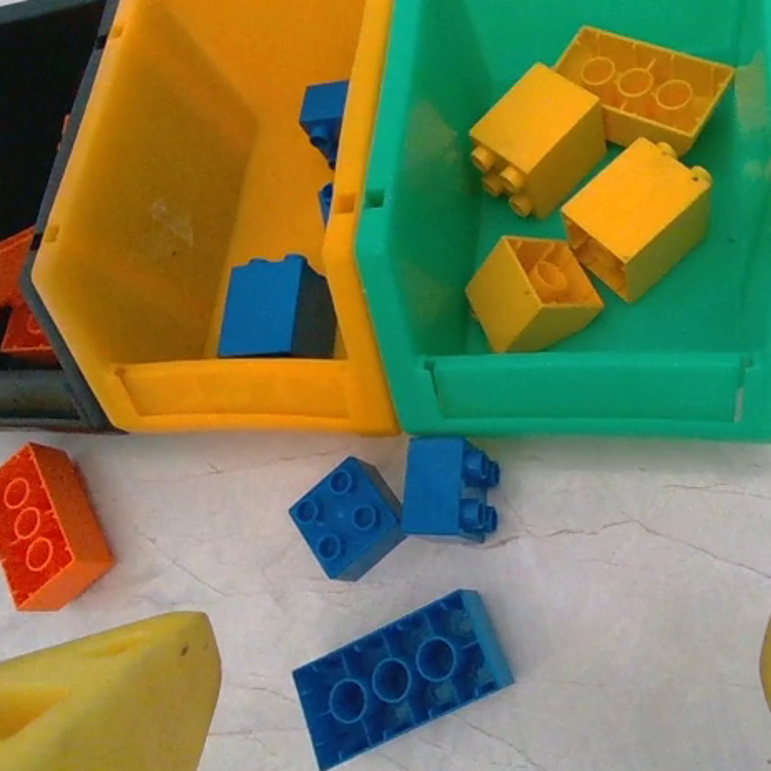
The off-center distance of the green bin at <585, 396> from the gripper centerline is 1.2 in to the right.
To reach the orange-red brick at <45, 525>, the hand has to go left.
To reach the long blue brick at <402, 675>, the hand has to go left.
To be level with the green bin at <585, 396>, the gripper must still advance 4.2 in.
